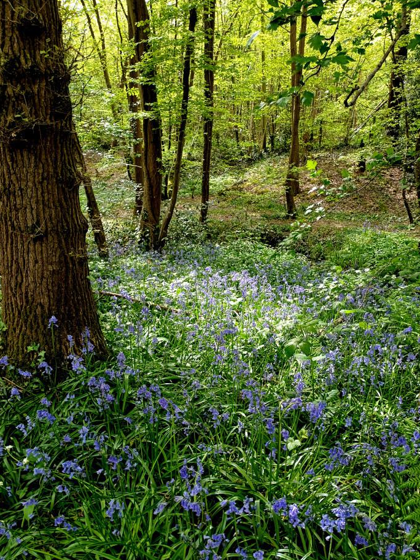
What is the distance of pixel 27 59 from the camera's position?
115 inches

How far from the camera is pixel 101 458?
2635 millimetres

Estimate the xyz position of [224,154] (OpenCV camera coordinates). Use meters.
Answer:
(0.95, -8.37, 24.05)

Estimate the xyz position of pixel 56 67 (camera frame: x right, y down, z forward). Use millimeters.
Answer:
(-1295, -1794, 3043)

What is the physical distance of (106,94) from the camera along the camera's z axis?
7.05 m

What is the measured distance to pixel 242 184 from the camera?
53.4ft

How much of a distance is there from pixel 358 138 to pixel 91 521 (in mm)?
5452

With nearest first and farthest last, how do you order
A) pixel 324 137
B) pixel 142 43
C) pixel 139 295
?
pixel 139 295 < pixel 142 43 < pixel 324 137

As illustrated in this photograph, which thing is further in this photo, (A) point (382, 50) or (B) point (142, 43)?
(A) point (382, 50)

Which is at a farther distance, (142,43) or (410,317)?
(142,43)

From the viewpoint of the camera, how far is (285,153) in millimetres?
23784

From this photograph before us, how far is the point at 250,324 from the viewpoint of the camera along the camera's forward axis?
432cm

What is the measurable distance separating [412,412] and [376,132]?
696 centimetres

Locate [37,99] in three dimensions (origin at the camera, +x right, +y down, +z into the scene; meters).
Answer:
(-1.44, -1.50, 3.00)

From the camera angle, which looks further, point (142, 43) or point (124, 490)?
point (142, 43)

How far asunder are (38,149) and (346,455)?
3.29 metres

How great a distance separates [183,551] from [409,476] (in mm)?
1544

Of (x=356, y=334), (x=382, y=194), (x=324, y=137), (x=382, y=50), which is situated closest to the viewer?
(x=356, y=334)

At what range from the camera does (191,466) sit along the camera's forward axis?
2544mm

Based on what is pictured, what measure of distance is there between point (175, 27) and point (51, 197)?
6732 mm

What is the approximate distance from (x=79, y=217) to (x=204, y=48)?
361 inches

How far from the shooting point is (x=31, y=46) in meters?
2.94

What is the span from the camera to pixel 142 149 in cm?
949
